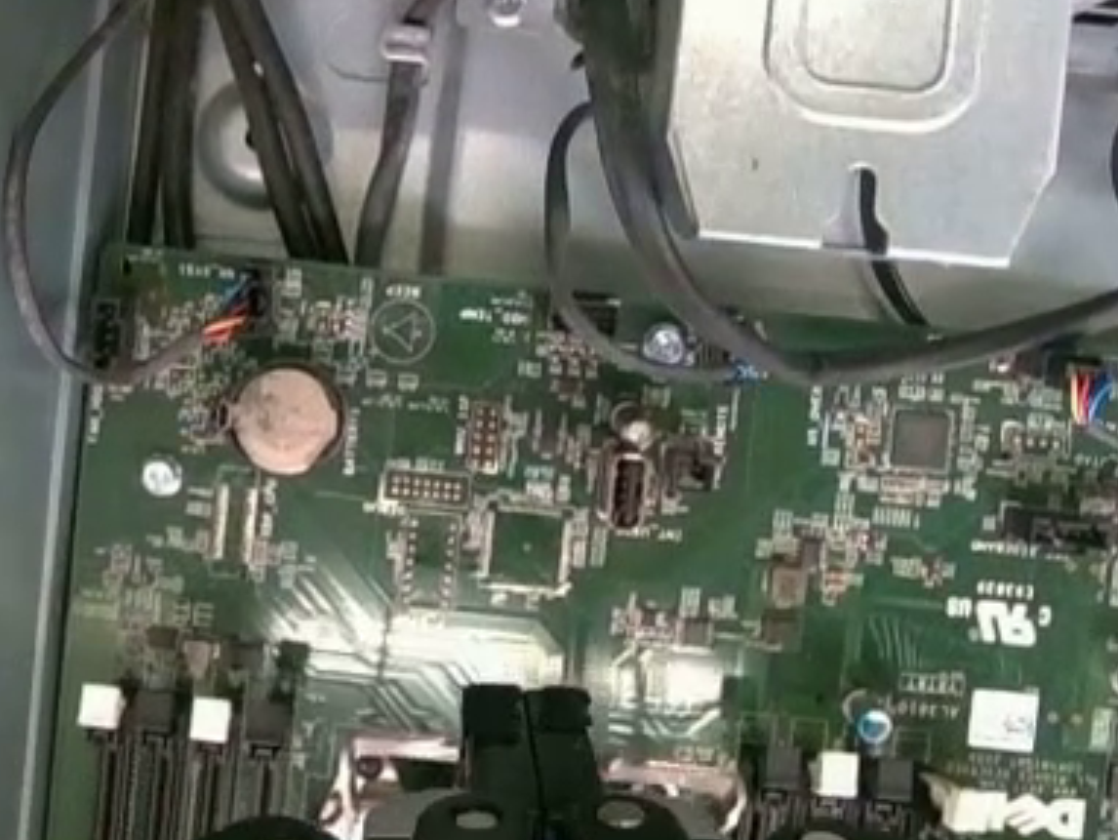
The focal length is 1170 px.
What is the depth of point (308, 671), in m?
0.227
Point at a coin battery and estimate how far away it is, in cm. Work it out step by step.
Position in the image: (288, 414)
Edge pixels: (246, 457), (321, 382)
Size in pixels = sqrt((321 - 246)**2 + (457 - 382)**2) = 106 px
Physical size ~ 2.0 cm
Depth = focal length * physical size / size in pixels = 1170 * 2.0 / 106 = 22.1 cm
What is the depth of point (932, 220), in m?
0.142
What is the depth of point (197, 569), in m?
0.227
